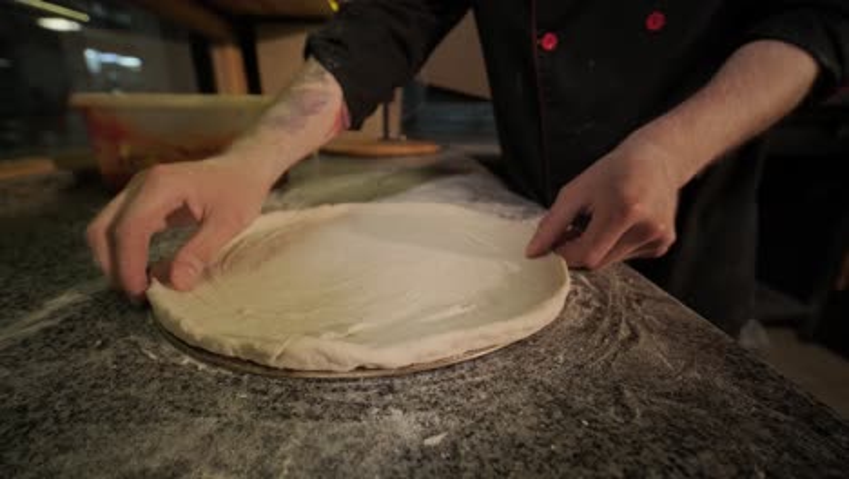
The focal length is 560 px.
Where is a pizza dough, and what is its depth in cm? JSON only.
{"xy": [369, 287], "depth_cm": 45.8}
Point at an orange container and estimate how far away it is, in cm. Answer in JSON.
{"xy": [162, 127], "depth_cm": 72.5}
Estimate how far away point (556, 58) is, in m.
0.649
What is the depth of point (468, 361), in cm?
39.1
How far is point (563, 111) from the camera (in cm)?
66.4
